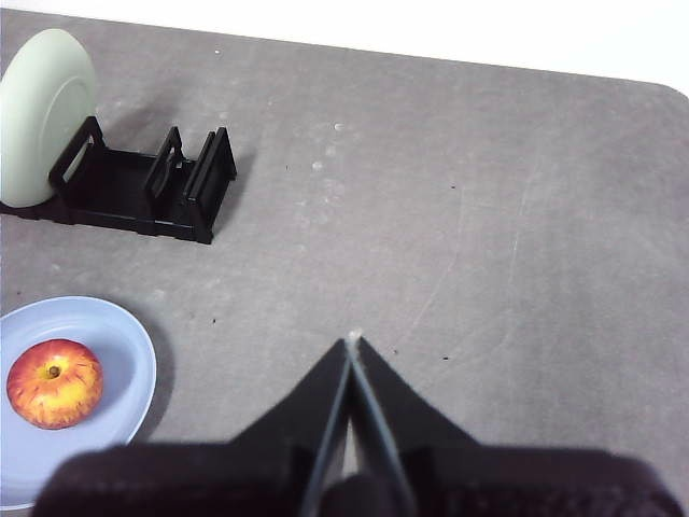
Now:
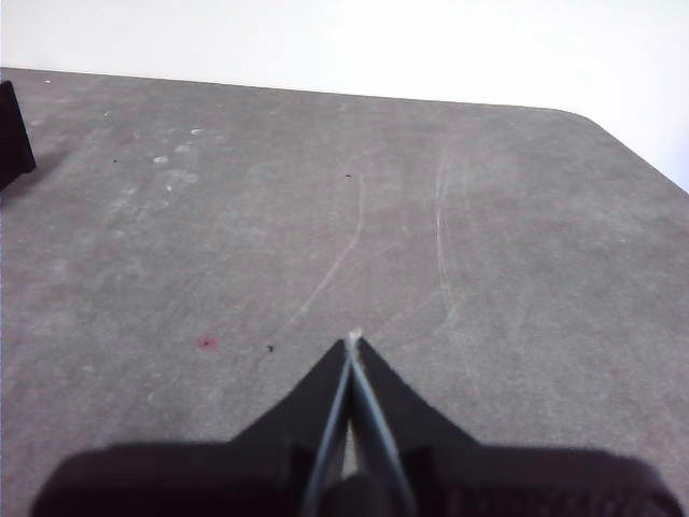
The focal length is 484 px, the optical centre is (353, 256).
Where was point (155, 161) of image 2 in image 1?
[313, 167]
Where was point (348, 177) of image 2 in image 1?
[453, 189]
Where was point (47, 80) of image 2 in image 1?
[217, 49]
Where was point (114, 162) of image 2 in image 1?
[286, 168]
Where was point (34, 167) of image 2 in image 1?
[236, 174]
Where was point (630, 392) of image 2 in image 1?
[603, 406]
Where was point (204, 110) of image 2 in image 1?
[341, 94]
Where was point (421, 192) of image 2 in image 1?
[508, 210]
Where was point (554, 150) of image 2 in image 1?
[639, 154]
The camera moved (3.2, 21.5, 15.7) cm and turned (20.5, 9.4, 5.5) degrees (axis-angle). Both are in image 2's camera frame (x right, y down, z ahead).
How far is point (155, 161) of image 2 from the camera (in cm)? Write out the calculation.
Match in image 1: (313, 167)
Lens distortion: small
Corrected for the turn = (313, 167) rotated by (-20.5, -9.4, -5.5) degrees = (230, 351)
Disparity in y = 351 - 161 = 190 px
Pixels from centre = 351 - 256 = 95 px
Depth = (focal length * move down - pixels from centre * move ahead) / disparity = (484 * 21.5 - 95 * 15.7) / 190 = (10406 - 1491.5) / 190 = 8914.5 / 190 = 46.9 cm
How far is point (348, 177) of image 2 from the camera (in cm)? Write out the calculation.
Match in image 1: (453, 189)
Lens distortion: small
Corrected for the turn = (453, 189) rotated by (-20.5, -9.4, -5.5) degrees = (374, 359)
Disparity in y = 359 - 177 = 182 px
Pixels from centre = 359 - 256 = 103 px
Depth = (focal length * move down - pixels from centre * move ahead) / disparity = (484 * 21.5 - 103 * 15.7) / 182 = (10406 - 1617.1) / 182 = 8788.9 / 182 = 48.3 cm
